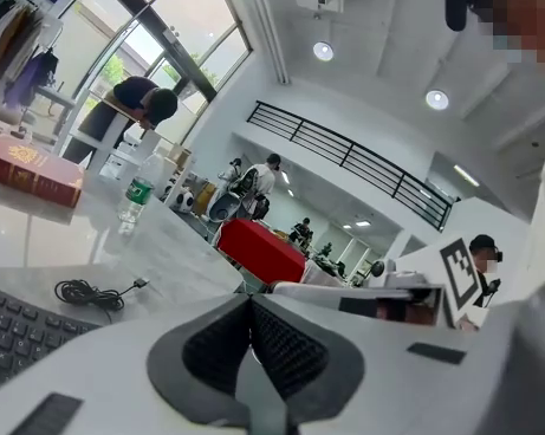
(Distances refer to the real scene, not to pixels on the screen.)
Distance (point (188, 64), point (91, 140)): 3.2 metres
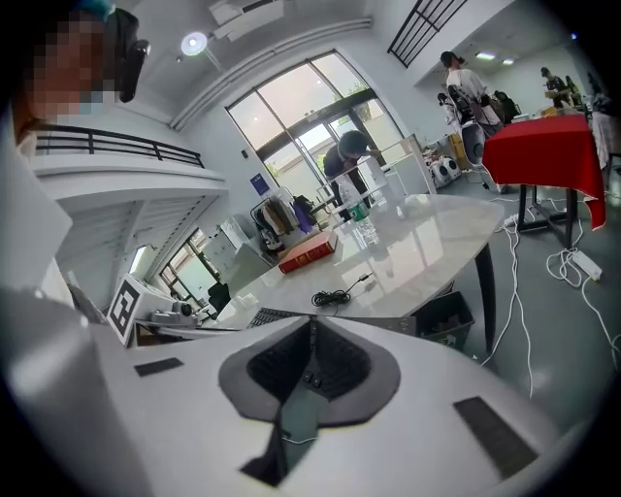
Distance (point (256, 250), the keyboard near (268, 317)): 2.8 metres
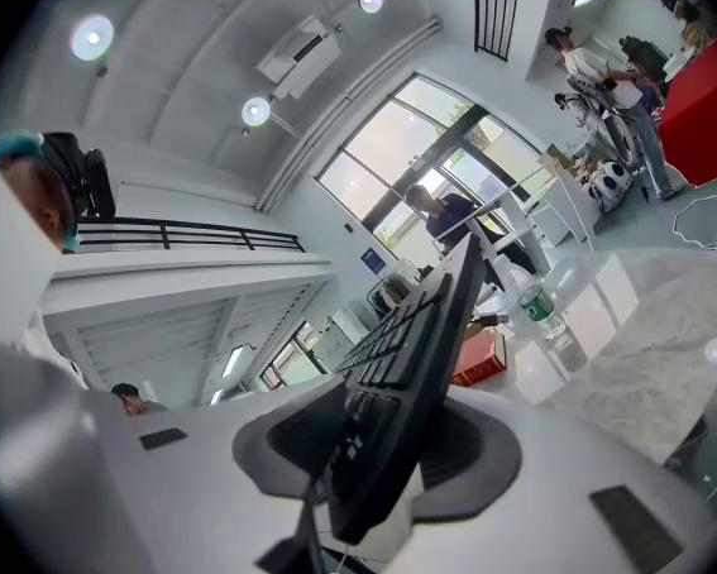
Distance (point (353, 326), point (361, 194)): 2.3 metres
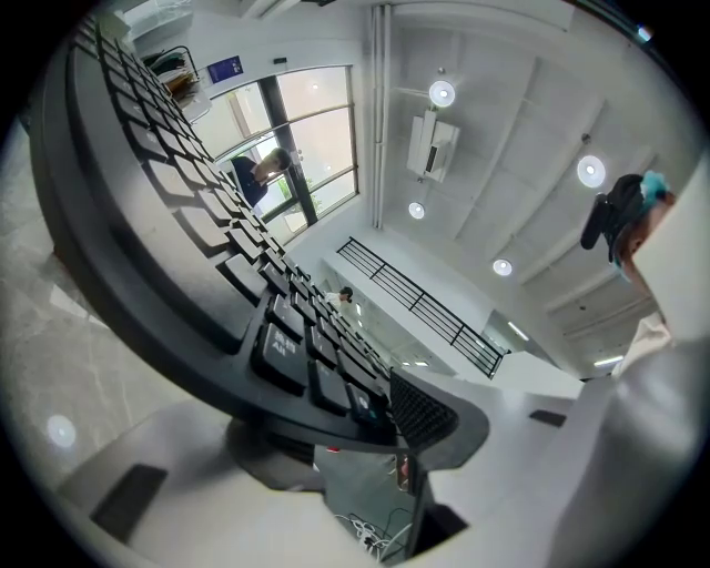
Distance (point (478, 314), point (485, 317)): 0.2 metres
